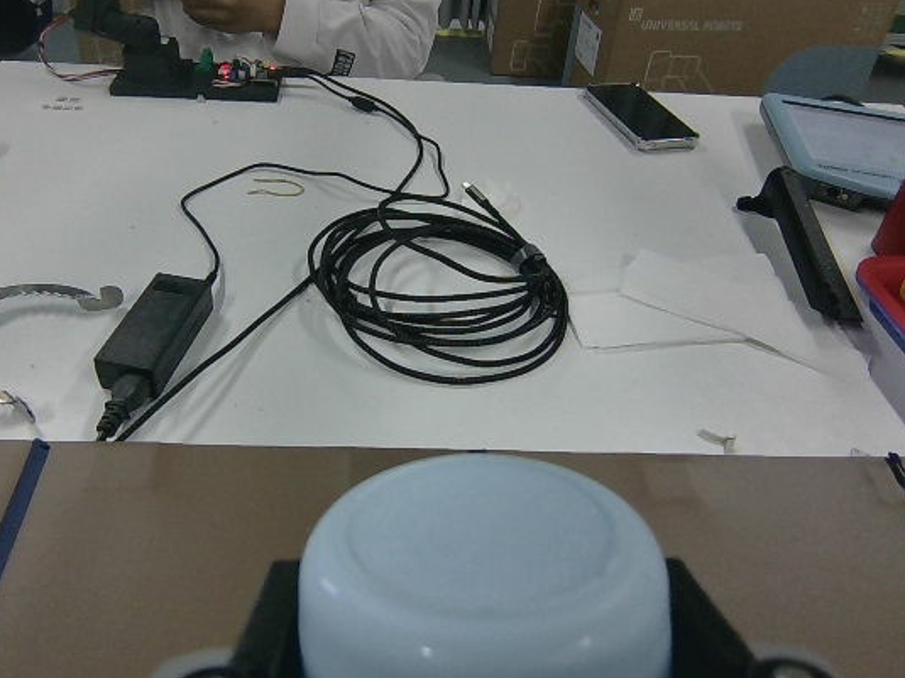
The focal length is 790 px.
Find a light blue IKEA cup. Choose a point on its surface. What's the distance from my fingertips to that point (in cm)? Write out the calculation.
Where the fingertips would meet: pixel (474, 597), depth ≈ 16.0 cm
Light blue IKEA cup: pixel (477, 585), depth ≈ 11.2 cm
Ahead = object depth - fingertip depth = 11.2 - 16.0 = -4.8 cm
Right of the fingertips ≈ -0.3 cm
Down from the fingertips ≈ -1.9 cm
Distance = sqrt(ahead^2 + right^2 + down^2) = sqrt((-4.8)^2 + (-0.3)^2 + (-1.9)^2) = 5.2 cm
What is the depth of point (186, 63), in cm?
95.8
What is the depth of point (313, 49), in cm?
118.1
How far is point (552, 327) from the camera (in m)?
0.646
